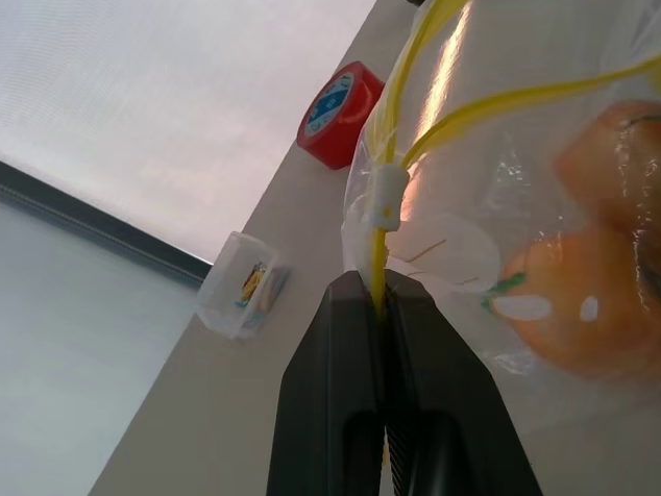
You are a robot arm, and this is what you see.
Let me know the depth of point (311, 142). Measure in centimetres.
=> Approximately 43.3 centimetres.
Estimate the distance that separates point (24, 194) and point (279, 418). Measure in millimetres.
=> Approximately 820 millimetres.
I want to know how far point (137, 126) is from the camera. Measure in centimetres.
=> Approximately 72.4 centimetres.
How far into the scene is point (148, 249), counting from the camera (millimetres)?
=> Approximately 786 millimetres.
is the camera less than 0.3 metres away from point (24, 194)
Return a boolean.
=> False
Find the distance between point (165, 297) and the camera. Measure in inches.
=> Approximately 33.0 inches.
